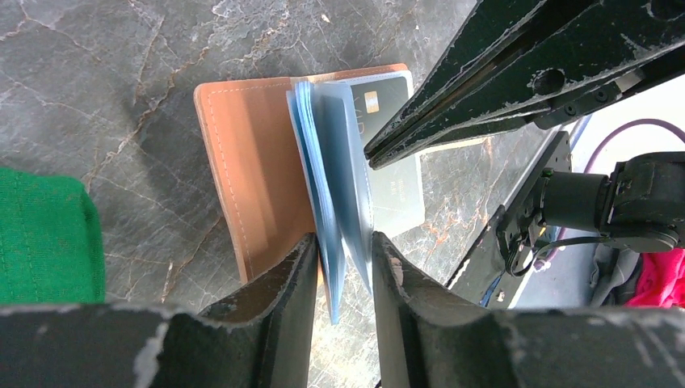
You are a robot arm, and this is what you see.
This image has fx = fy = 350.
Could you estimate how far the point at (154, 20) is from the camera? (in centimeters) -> Roughly 13.0 cm
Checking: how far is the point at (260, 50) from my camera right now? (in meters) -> Roughly 0.160 m
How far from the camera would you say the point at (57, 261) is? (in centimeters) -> Roughly 10.9 cm
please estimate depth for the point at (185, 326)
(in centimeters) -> Roughly 3.4 cm
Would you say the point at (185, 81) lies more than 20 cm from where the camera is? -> No
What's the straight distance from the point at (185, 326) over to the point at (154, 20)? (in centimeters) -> Roughly 13.7 cm
